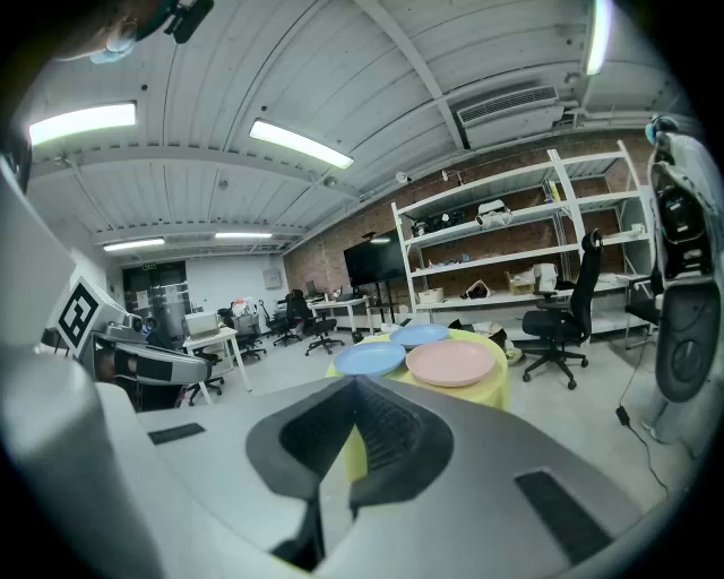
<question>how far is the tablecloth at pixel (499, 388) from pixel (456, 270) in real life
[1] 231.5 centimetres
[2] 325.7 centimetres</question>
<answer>[1] 231.5 centimetres</answer>
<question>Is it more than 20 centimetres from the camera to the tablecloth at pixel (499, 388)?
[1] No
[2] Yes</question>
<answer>[2] Yes</answer>
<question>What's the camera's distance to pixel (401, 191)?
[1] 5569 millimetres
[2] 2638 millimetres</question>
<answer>[2] 2638 millimetres</answer>
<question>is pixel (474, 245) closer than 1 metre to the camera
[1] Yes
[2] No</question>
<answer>[2] No</answer>
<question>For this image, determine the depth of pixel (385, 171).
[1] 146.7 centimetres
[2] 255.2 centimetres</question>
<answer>[2] 255.2 centimetres</answer>
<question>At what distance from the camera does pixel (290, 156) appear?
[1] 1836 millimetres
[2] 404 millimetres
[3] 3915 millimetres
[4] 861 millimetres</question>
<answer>[1] 1836 millimetres</answer>
